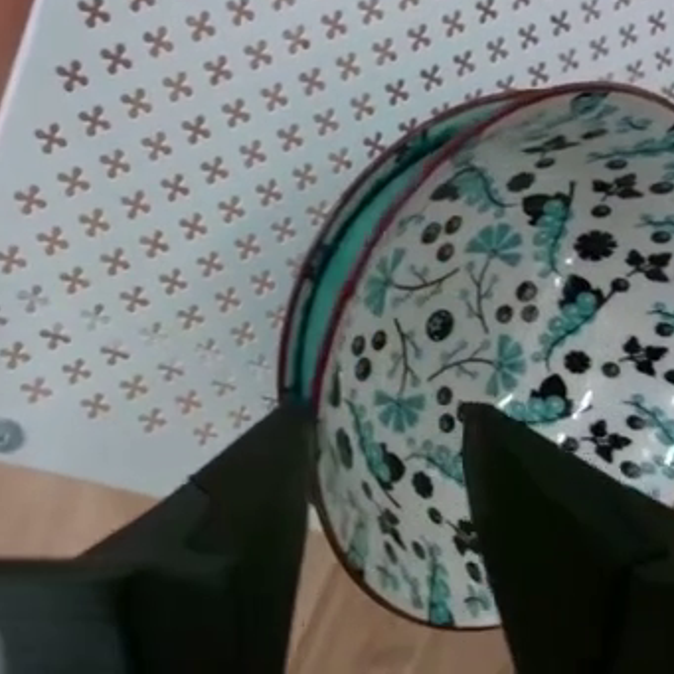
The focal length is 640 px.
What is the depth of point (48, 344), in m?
0.17
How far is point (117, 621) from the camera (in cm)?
3.5
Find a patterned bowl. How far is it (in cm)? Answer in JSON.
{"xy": [544, 295], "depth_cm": 18.6}
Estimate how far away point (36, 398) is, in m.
0.17
